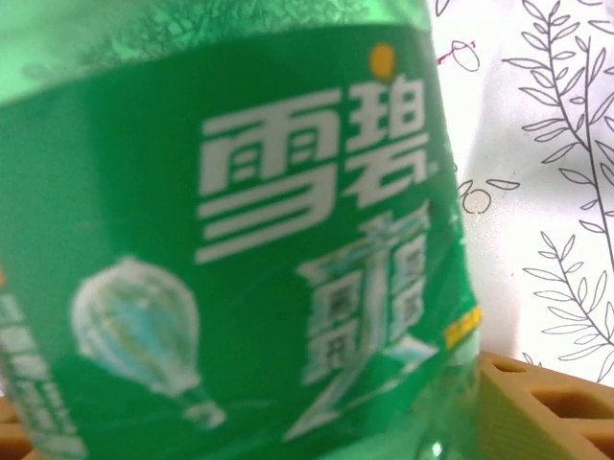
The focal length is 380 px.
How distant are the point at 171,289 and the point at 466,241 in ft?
0.217

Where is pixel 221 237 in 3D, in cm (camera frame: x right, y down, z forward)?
(-1.0, 0.1, 4.7)

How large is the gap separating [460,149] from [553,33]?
2.8cm

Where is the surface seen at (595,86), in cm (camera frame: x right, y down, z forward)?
(5.9, -2.9, 7.6)

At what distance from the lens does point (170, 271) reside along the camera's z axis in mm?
45

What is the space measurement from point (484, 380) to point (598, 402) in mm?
18

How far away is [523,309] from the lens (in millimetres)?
88

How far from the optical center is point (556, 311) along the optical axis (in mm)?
88

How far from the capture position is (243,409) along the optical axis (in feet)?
0.160

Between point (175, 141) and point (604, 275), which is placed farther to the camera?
point (604, 275)

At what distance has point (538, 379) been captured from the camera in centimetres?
7.3

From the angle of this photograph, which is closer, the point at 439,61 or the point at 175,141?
the point at 175,141

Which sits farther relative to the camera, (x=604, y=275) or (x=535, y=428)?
(x=604, y=275)

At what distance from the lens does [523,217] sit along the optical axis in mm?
83

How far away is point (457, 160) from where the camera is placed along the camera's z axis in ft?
0.265

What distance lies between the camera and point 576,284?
86mm
